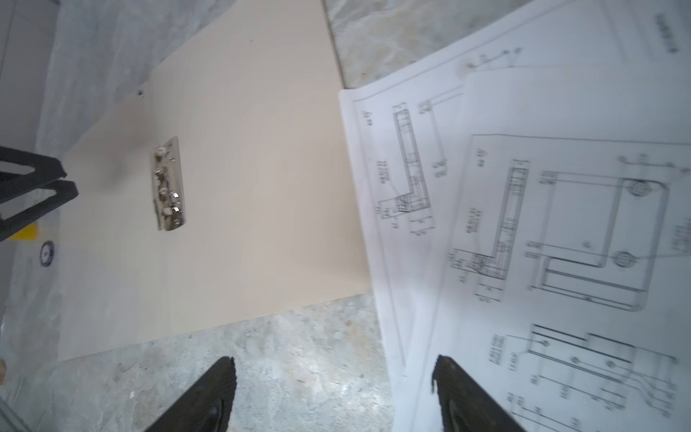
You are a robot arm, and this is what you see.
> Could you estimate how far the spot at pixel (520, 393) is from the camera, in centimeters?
14 centimeters.
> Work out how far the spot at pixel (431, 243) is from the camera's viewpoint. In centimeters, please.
17 centimeters.
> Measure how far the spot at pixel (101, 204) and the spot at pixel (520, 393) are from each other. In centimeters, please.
52 centimeters.
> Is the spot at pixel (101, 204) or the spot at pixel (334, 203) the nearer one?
The spot at pixel (334, 203).
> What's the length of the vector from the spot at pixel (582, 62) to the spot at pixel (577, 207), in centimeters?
8 centimeters.
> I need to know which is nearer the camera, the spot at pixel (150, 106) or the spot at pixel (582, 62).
The spot at pixel (582, 62).
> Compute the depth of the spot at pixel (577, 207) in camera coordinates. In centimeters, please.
14 centimeters.
